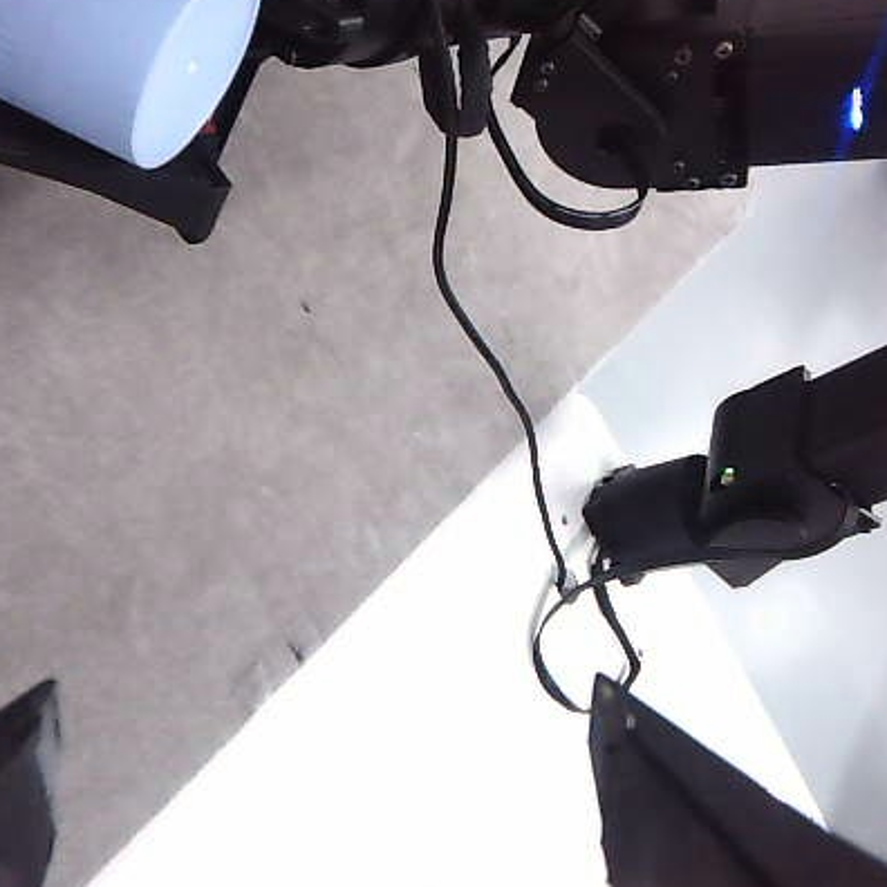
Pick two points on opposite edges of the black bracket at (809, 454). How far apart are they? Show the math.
Real span ~ 8.6 cm
Edge pixels: (776, 377), (845, 538)
Apparent span = sqrt((845 - 776)**2 + (538 - 377)**2) = 175 px
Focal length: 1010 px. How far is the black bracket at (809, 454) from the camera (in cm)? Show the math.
Depth = focal length * real span / apparent span = 1010 * 8.6 / 175 = 49.6 cm
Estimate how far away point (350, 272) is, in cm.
50.9
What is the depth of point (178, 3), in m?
0.238
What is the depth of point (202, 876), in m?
0.384
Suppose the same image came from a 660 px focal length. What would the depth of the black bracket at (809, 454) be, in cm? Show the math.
Depth = focal length * real span / apparent span = 660 * 8.6 / 175 = 32.4 cm
